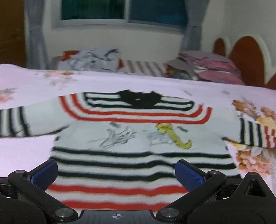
Q1. The spot at pixel (10, 77) is further than the spot at pixel (81, 144) by how much? Round it. Don't use digits.
A1. Twenty-three centimetres

Q2. What's the camera depth reading for the small striped sweater @ (129, 144)? Round it. Don't use digits.
A2. Forty-two centimetres

Q3. What's the distance from my viewpoint to the spot at pixel (33, 43)? Round it. Don't use digits.
A3. One hundred sixty-eight centimetres

Q4. Need to know if the spot at pixel (140, 203) is further from the camera than the spot at pixel (81, 119). True or false?
A4. False

Q5. How far apart are the small striped sweater @ (129, 144) and the spot at pixel (72, 165) in real space, point to point? Round it. Don't use digits.
A5. Fifteen centimetres

Q6. how far apart the spot at pixel (81, 119) and the spot at pixel (33, 43)
Round it. Don't use digits.
A6. One hundred seventy-nine centimetres

